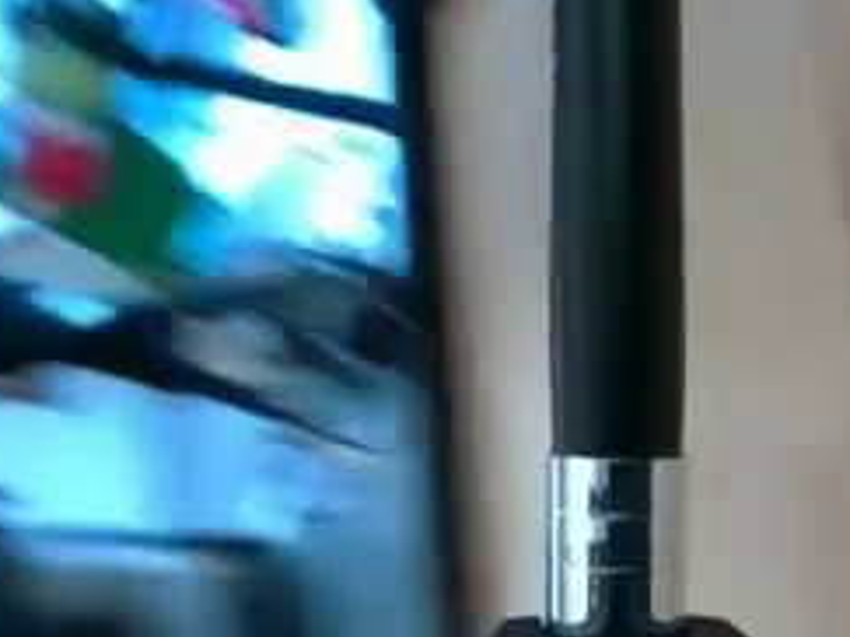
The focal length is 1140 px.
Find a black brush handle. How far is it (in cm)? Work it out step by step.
Position in the image: (620, 155)
Endpoints: (554, 143), (680, 143)
Size in pixels = 680 - 554 = 126 px
True size ≈ 1.1 cm
Depth = focal length · true size / size in pixels = 1140 · 1.1 / 126 = 10.0 cm
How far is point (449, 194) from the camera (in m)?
0.557
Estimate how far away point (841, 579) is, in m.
0.304
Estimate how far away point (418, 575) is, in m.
0.522
